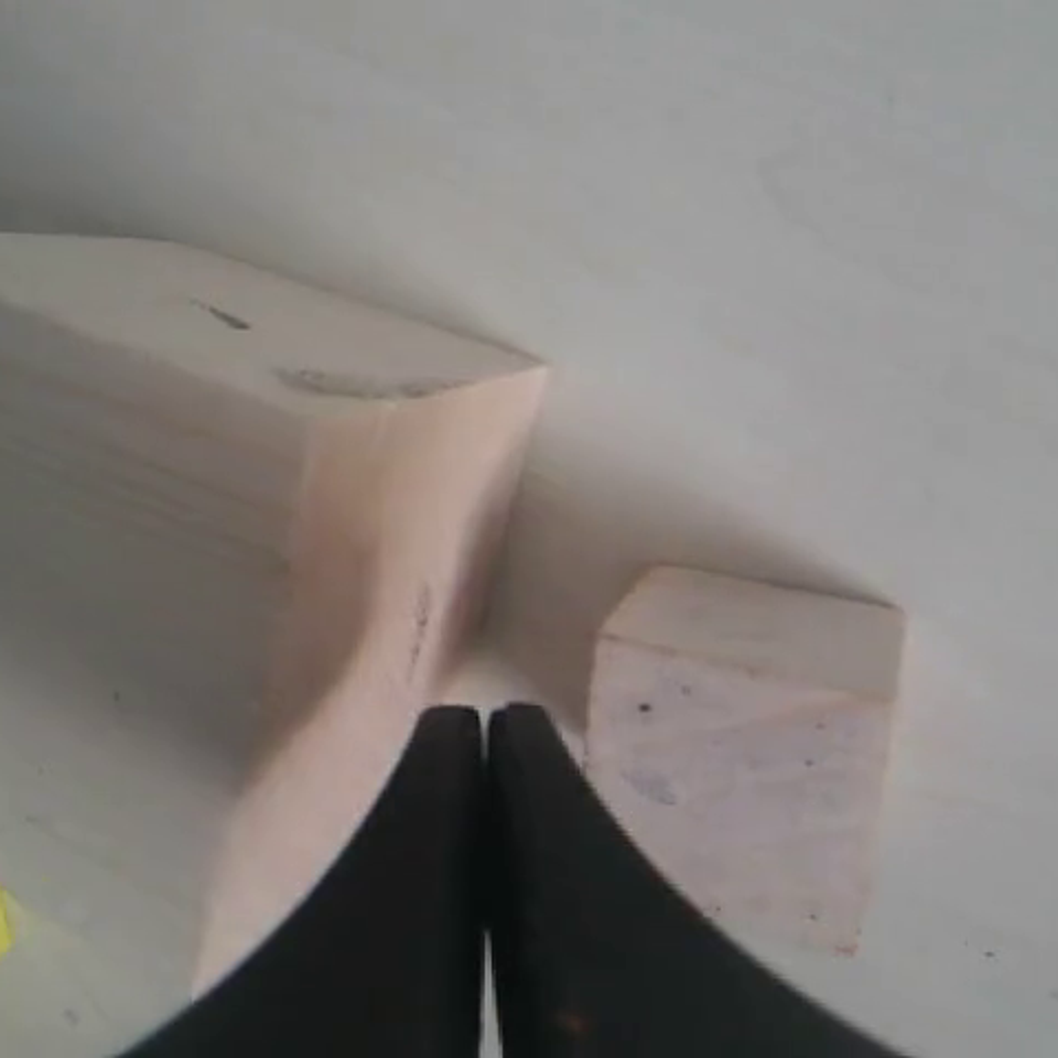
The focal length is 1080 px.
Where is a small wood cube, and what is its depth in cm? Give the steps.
Pixel: (741, 693)
Edge pixels: (589, 736), (882, 776)
Apparent size = √((882 - 589)² + (776 - 736)²) = 296 px
True size ≈ 3.7 cm
Depth = focal length · true size / apparent size = 1080 · 3.7 / 296 = 13.5 cm
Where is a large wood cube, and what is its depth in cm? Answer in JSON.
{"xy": [137, 508], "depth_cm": 12.6}
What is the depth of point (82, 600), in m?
0.132
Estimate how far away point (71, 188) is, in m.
0.223
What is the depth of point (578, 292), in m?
0.185
